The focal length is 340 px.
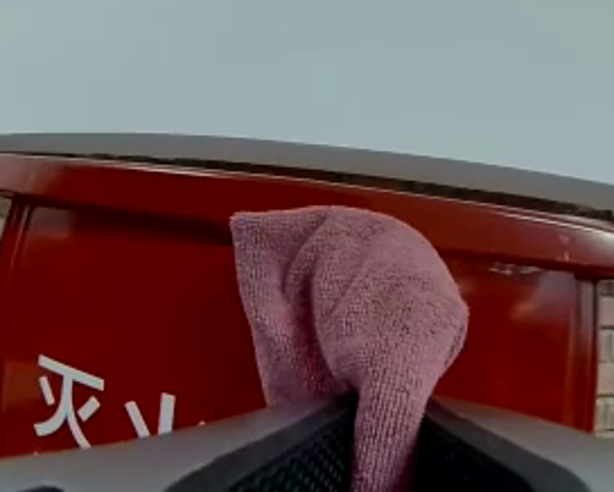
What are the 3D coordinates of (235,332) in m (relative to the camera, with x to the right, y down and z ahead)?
(-0.029, 0.035, 0.141)

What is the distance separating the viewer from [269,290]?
121mm

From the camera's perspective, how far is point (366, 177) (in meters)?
0.503

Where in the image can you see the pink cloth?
(344, 290)

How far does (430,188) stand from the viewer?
493 millimetres

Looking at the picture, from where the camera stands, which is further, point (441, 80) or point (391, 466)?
point (441, 80)

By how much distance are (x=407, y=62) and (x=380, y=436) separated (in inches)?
18.18

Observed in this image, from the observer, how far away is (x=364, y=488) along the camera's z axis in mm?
95

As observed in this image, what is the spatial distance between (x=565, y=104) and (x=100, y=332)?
0.546m

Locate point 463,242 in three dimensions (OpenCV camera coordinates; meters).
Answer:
(0.061, -0.001, 0.124)

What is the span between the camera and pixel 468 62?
39.9 cm

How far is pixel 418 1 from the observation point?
43.1 centimetres

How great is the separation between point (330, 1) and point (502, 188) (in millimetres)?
394

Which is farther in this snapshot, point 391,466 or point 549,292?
point 549,292

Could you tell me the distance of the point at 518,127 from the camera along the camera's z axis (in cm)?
37.0

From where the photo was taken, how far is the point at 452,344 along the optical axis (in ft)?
0.312

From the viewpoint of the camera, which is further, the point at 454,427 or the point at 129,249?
the point at 129,249

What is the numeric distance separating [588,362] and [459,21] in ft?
1.646
